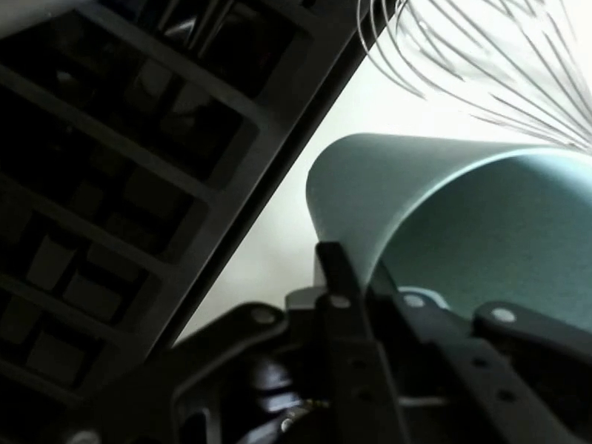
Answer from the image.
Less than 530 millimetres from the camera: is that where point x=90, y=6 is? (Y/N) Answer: Y
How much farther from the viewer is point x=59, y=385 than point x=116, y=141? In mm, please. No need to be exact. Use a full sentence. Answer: In this image, point x=59, y=385 is behind point x=116, y=141 by roughly 51 millimetres.
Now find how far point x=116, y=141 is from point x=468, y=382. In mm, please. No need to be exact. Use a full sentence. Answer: Measured in 3D, the distance from point x=468, y=382 to point x=116, y=141 is 226 millimetres.
